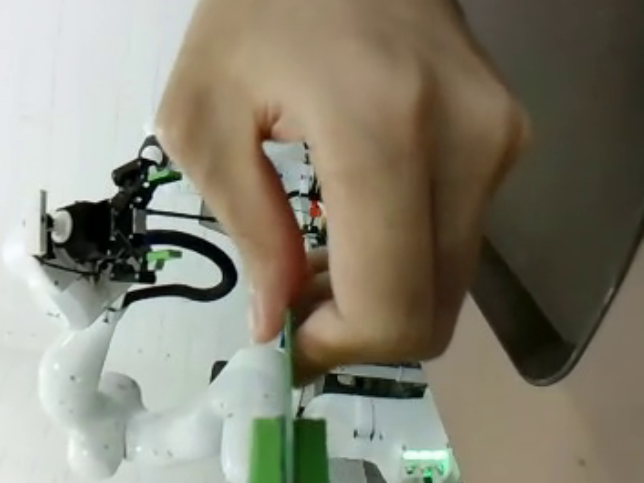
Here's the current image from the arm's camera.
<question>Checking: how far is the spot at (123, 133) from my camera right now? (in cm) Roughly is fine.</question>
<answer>Depth: 331 cm.</answer>
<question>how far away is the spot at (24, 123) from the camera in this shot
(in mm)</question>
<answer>About 3177 mm.</answer>
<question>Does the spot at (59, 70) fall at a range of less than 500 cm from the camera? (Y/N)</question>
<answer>Y</answer>
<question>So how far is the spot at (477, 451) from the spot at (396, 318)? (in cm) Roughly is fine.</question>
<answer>My estimate is 60 cm.</answer>
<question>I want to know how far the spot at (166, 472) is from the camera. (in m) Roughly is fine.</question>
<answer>It's 3.29 m away.</answer>
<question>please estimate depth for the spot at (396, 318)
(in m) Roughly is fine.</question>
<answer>0.17 m from the camera.</answer>
